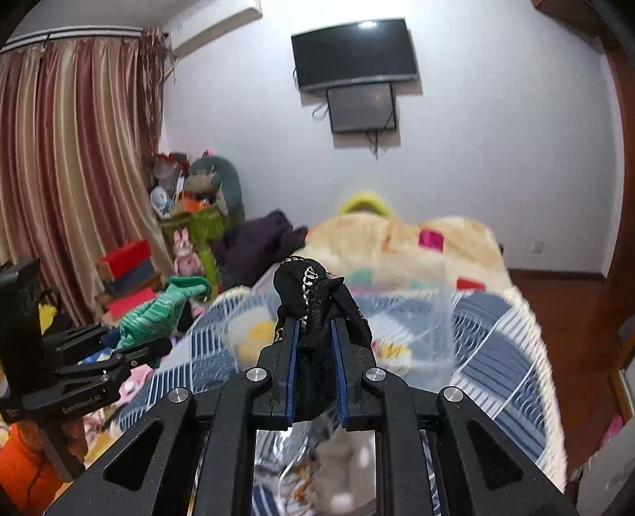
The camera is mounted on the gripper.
### distance from camera to the spot at (506, 216) in feet?
The spot at (506, 216) lies at roughly 4.2 feet from the camera.

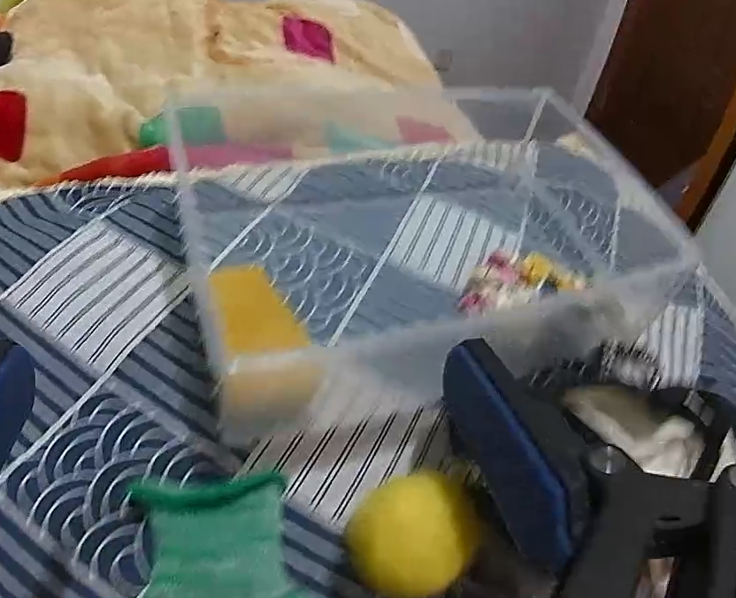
### distance from camera to the spot at (356, 164) in feet?
The spot at (356, 164) lies at roughly 1.2 feet from the camera.

